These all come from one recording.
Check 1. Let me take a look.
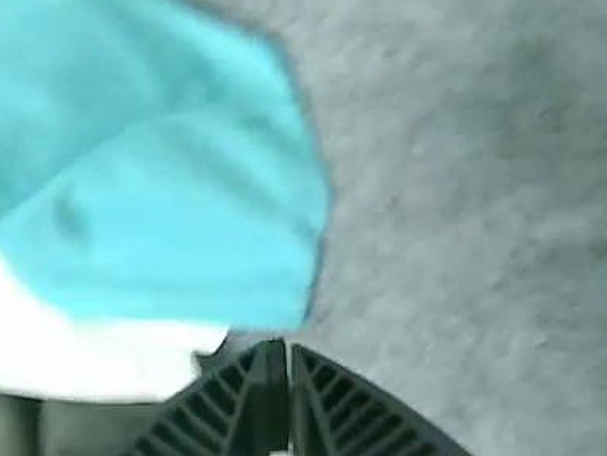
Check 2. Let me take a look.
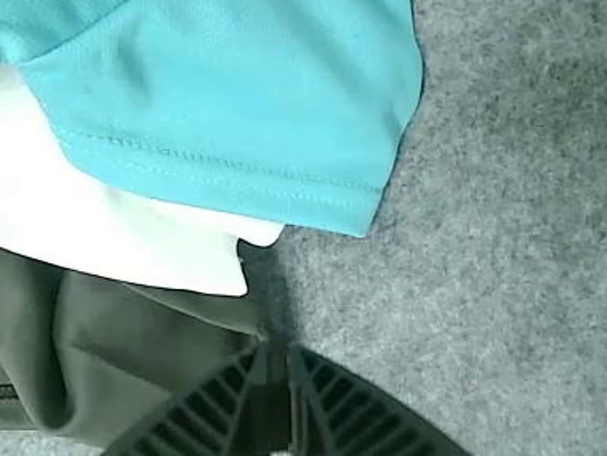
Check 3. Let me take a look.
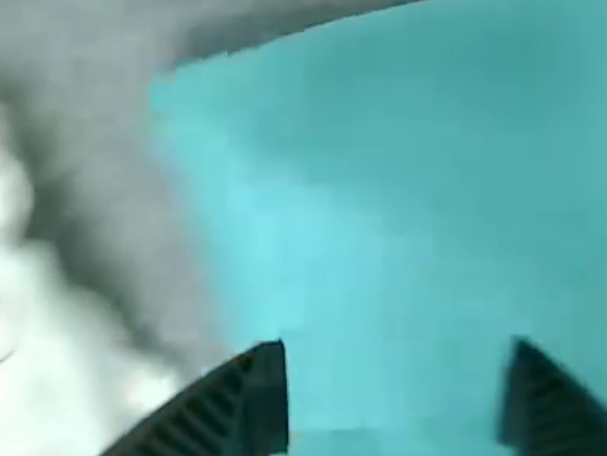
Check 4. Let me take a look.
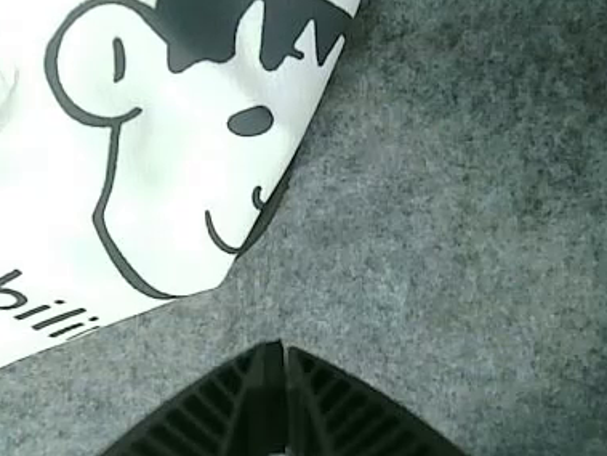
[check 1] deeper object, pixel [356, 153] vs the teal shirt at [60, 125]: pixel [356, 153]
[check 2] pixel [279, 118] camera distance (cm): 22.1
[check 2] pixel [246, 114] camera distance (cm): 21.6
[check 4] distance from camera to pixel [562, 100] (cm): 20.8
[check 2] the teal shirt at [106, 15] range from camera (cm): 18.2
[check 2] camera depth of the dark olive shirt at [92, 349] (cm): 23.3
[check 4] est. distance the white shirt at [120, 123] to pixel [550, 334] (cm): 14.4
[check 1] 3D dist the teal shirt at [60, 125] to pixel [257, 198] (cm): 7.3
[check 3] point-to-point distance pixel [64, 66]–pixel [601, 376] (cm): 17.2
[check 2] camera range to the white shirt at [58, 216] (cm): 22.1
